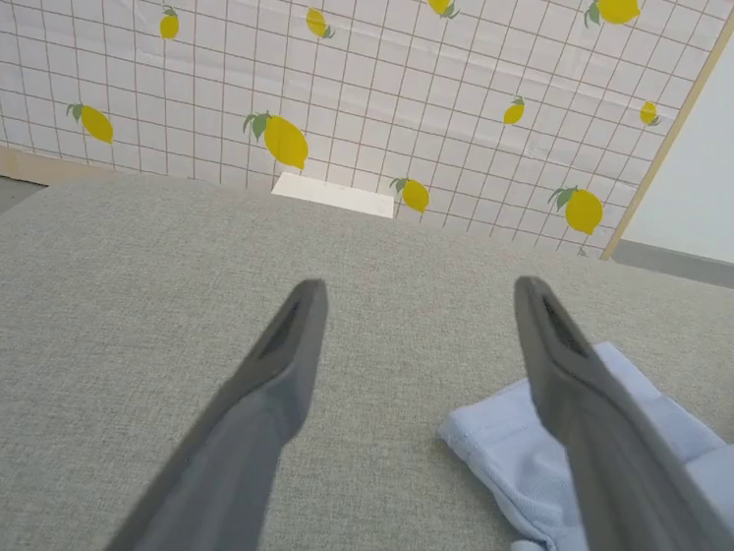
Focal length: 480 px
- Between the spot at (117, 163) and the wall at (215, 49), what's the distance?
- I get 0.281 meters.
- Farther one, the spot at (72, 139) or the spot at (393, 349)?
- Farther: the spot at (72, 139)
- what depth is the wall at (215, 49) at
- That's 0.757 meters.
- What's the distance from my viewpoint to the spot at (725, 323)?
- I'd estimate 0.369 meters.
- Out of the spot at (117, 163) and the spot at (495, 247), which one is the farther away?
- The spot at (117, 163) is deeper.
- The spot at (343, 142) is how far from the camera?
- Close to 0.828 meters.
